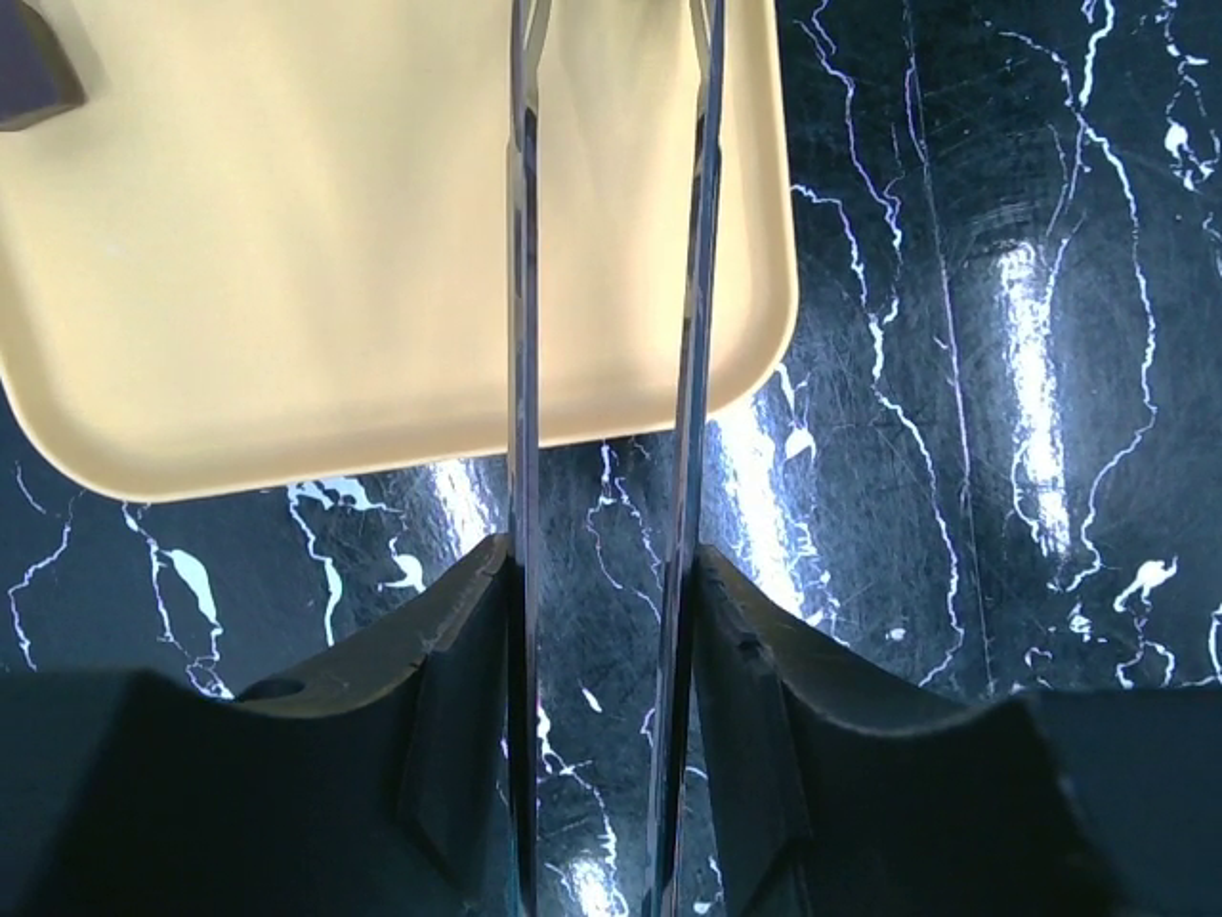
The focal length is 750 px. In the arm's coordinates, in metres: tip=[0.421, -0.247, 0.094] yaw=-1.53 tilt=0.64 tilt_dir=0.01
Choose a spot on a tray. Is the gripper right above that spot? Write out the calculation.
Tray: pixel (252, 247)
Going straight down, the gripper lands at: (601, 470)
Error right in the image ≈ -0.097 m
Error up in the image ≈ 0.065 m
Image right, in the arm's axes = (cos(yaw), sin(yaw)) = (cos(-1.53), sin(-1.53)) = (0.041, -0.999)
Image up, in the arm's axes = (-sin(yaw), cos(yaw)) = (0.999, 0.041)
Move = error right * image right + error up * image up = -0.097 * (0.041, -0.999) + 0.065 * (0.999, 0.041) = (0.061, 0.100) m
Goal = tip + move = (0.421, -0.247) + (0.061, 0.100) = (0.482, -0.147) m
Distance to move = sqrt(0.061^2 + 0.100^2) = 0.117 m
Lined up (within 0.02 m)? 0.117 >= 0.02, so no
